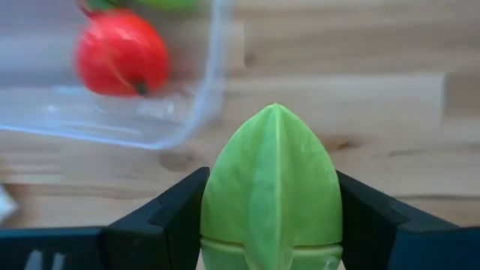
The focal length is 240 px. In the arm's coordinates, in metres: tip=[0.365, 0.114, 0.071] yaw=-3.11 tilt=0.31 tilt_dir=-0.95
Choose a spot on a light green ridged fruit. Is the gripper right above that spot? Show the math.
Light green ridged fruit: at (271, 187)
Where the gripper would land: (266, 178)
Offset right in the picture: about 0.004 m
Offset up in the picture: about 0.006 m (as if seen from straight overhead; perspective puts the point's pixel below the landing spot)
Picture right, in the arm's axes = (cos(yaw), sin(yaw)) = (cos(-3.11), sin(-3.11)) = (-1.000, -0.032)
Picture up, in the arm's axes = (-sin(yaw), cos(yaw)) = (0.032, -1.000)
Move = offset right * picture right + offset up * picture up = 0.004 * (-1.000, -0.032) + 0.006 * (0.032, -1.000) = (-0.004, -0.006) m
Target = tip + move = (0.365, 0.114) + (-0.004, -0.006) = (0.361, 0.108) m
Length of the move = sqrt((-0.004)^2 + (-0.006)^2) = 0.007 m
Lined up (within 0.02 m)? 0.007 < 0.02, so yes
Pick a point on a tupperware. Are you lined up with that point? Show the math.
Tupperware: at (214, 82)
Where the gripper would land: (266, 178)
Offset right in the picture: about -0.048 m
Offset up in the picture: about 0.052 m
Picture right, in the arm's axes = (cos(yaw), sin(yaw)) = (cos(-3.11), sin(-3.11)) = (-1.000, -0.032)
Picture up, in the arm's axes = (-sin(yaw), cos(yaw)) = (0.032, -1.000)
Move = offset right * picture right + offset up * picture up = -0.048 * (-1.000, -0.032) + 0.052 * (0.032, -1.000) = (0.050, -0.050) m
Target = tip + move = (0.365, 0.114) + (0.050, -0.050) = (0.415, 0.064) m
Length of the move = sqrt(0.050^2 + (-0.050)^2) = 0.071 m
Lined up (within 0.02 m)? 0.071 >= 0.02, so no
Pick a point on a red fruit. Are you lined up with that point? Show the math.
Red fruit: at (120, 52)
Where the gripper would land: (266, 178)
Offset right in the picture: about -0.105 m
Offset up in the picture: about 0.069 m
Picture right, in the arm's axes = (cos(yaw), sin(yaw)) = (cos(-3.11), sin(-3.11)) = (-1.000, -0.032)
Picture up, in the arm's axes = (-sin(yaw), cos(yaw)) = (0.032, -1.000)
Move = offset right * picture right + offset up * picture up = -0.105 * (-1.000, -0.032) + 0.069 * (0.032, -1.000) = (0.107, -0.066) m
Target = tip + move = (0.365, 0.114) + (0.107, -0.066) = (0.472, 0.048) m
Length of the move = sqrt(0.107^2 + (-0.066)^2) = 0.126 m
Lined up (within 0.02 m)? 0.126 >= 0.02, so no
